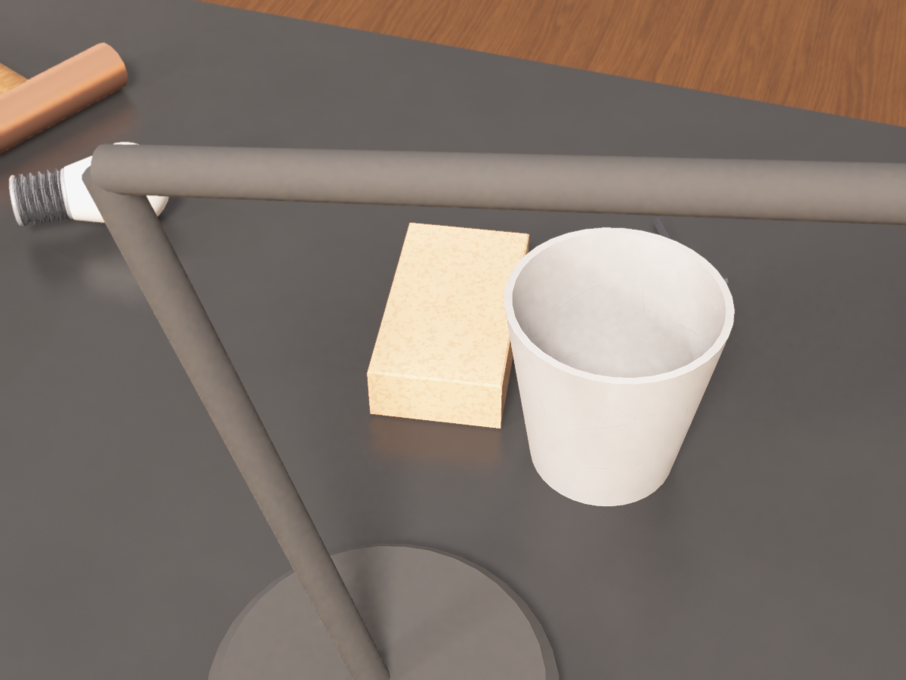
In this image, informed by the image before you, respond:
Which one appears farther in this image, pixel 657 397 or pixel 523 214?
pixel 523 214

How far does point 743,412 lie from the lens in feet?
1.80

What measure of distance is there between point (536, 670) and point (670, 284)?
161 millimetres

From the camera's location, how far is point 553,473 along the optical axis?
51.0 centimetres

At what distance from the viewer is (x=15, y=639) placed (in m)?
0.47

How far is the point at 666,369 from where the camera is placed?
0.53 metres

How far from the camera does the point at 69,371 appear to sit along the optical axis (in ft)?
1.87

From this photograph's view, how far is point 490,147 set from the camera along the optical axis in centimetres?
68.6

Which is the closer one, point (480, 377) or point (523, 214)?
point (480, 377)

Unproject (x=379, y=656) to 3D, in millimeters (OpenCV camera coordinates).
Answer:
(-25, 107, 431)

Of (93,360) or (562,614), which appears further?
(93,360)

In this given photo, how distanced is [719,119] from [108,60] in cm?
33.9

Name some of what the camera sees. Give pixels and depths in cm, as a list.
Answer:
- box (447, 328): 54.9 cm

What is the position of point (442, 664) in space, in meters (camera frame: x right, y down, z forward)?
(-0.004, 0.112, 0.442)

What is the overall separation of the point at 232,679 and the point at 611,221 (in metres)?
0.31

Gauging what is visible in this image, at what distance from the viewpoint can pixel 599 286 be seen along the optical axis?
518 millimetres

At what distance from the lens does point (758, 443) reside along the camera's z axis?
537 mm

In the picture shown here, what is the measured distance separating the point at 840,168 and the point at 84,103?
0.54 meters
